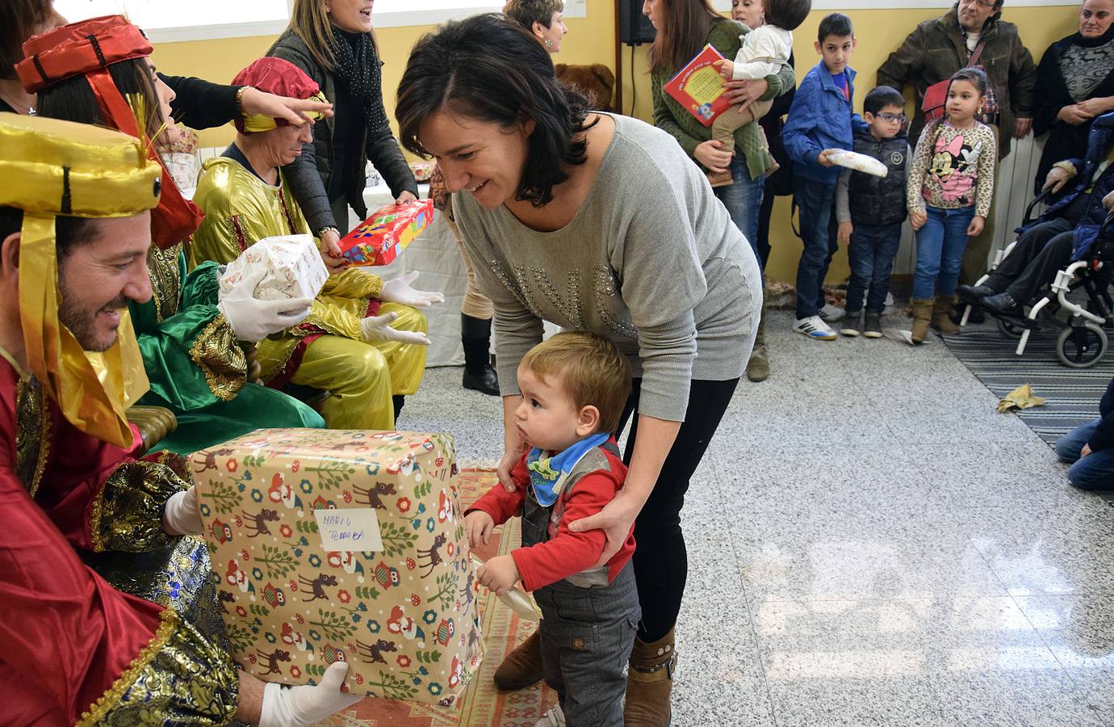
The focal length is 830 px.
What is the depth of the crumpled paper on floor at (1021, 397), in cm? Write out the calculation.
Opposite edges: (997, 409), (1045, 399)
Physical span ≈ 20.1 cm
Span in the image = √((1045 - 997)² + (409 - 399)²) = 49 px
Distance = focal length × physical span / span in the image = 830 × 20.1 / 49 = 340.5 cm
